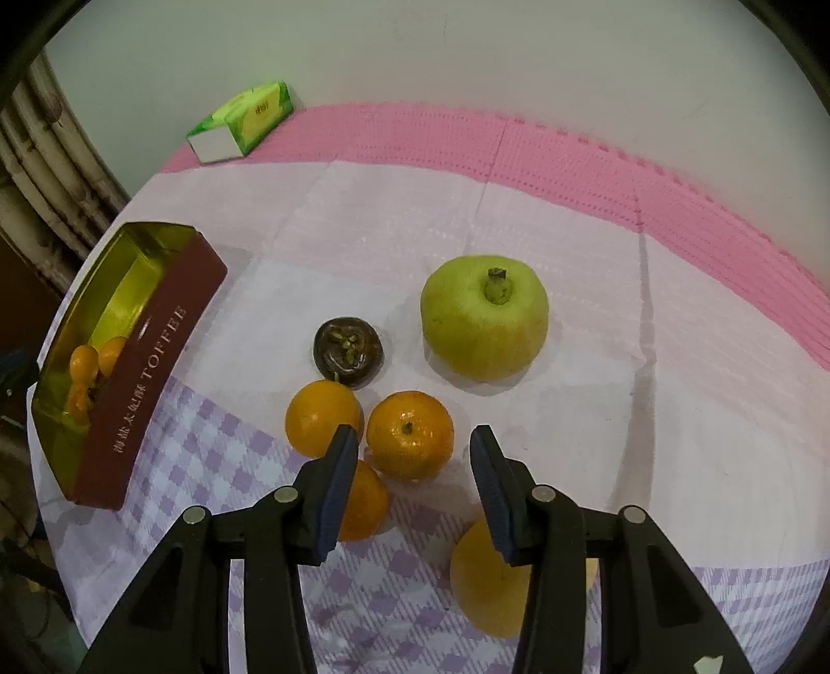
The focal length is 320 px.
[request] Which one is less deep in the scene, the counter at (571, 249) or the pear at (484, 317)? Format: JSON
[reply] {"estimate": "pear"}
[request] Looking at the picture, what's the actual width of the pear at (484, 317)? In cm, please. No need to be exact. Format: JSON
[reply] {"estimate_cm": 6}
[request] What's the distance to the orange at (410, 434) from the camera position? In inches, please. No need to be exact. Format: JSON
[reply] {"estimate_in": 5}
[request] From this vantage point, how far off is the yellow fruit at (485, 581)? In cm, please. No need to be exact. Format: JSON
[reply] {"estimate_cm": 10}
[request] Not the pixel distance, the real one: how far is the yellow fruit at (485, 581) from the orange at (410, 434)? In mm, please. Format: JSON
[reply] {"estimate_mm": 70}
